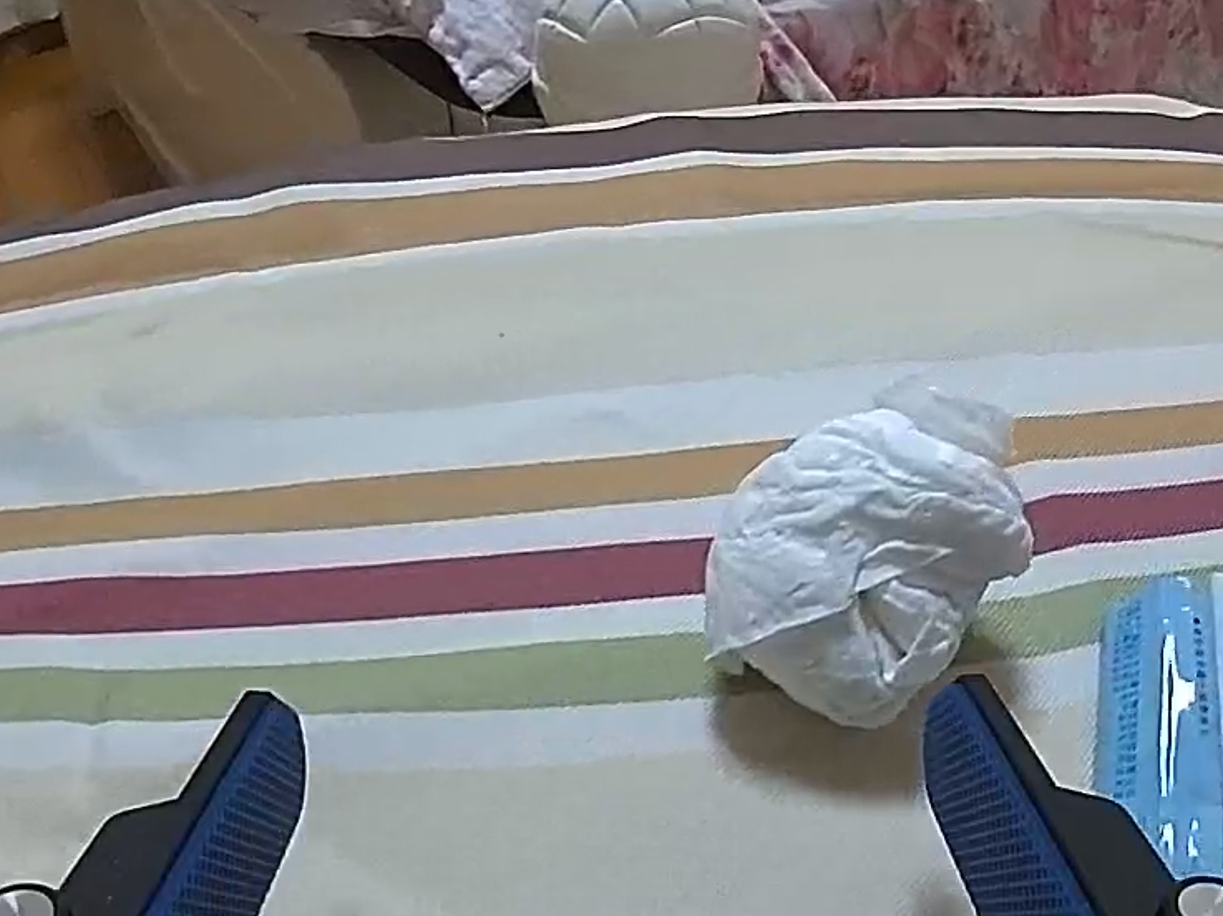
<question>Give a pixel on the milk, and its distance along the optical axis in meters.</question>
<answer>can't see any milk</answer>
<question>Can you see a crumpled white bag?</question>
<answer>yes</answer>
